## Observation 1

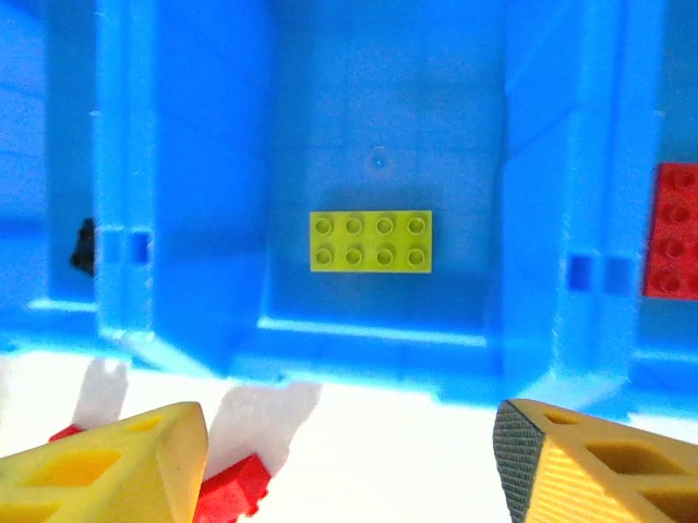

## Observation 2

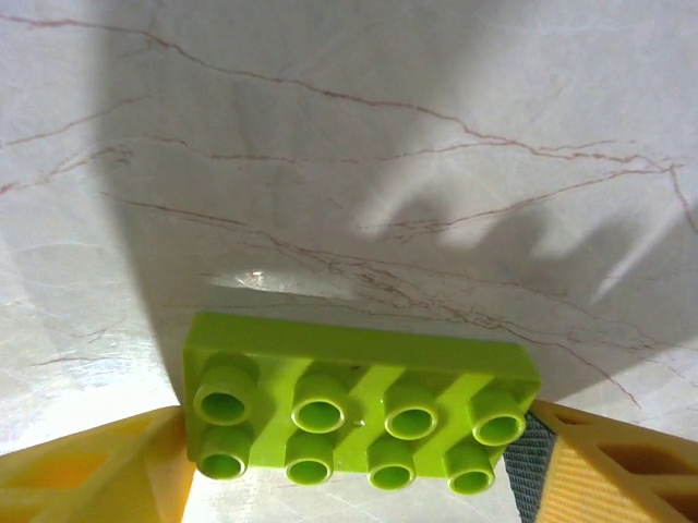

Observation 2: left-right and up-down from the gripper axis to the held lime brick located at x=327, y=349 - 0 inches left, 1 inch up
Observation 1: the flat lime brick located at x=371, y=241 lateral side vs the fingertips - right
